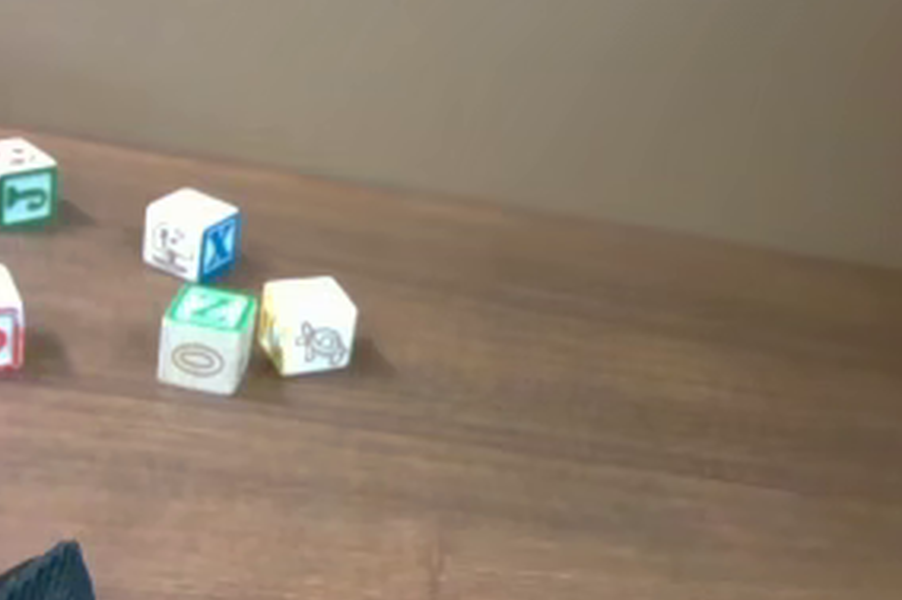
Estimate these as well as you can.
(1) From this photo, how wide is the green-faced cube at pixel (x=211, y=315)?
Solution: Close to 1.3 in.
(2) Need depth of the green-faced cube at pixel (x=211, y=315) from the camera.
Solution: Estimated at 15.9 in.
